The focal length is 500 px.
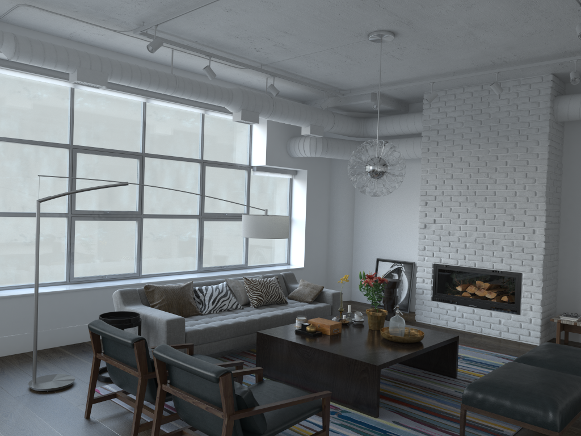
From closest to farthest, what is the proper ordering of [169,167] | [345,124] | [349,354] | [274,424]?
[274,424]
[349,354]
[345,124]
[169,167]

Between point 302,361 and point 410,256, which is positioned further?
point 410,256

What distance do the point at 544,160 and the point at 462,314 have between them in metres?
2.19

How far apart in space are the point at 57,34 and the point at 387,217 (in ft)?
17.3

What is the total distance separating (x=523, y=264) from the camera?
610cm

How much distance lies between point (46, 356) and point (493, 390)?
162 inches

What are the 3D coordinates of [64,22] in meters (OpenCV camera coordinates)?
(-2.14, -1.85, 4.76)

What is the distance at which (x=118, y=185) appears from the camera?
168 inches

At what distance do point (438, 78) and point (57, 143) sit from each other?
450 cm

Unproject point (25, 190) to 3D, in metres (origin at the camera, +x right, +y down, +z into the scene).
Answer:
(-9.34, -0.97, 17.71)

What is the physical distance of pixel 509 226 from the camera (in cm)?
624

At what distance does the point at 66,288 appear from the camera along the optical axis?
545cm

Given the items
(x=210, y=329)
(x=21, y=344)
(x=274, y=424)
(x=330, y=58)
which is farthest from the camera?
(x=330, y=58)

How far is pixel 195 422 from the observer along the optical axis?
2.91 meters

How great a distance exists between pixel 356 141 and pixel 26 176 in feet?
46.2

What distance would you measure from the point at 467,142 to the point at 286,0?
139 inches

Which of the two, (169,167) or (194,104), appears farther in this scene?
(169,167)

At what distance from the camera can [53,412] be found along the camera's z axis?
3656mm

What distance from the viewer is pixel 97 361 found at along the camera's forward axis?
11.9 ft

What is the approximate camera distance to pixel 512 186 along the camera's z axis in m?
6.21

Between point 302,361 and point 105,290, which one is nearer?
point 302,361

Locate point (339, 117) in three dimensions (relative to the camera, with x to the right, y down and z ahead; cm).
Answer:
(72, -149, 746)

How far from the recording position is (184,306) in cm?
512
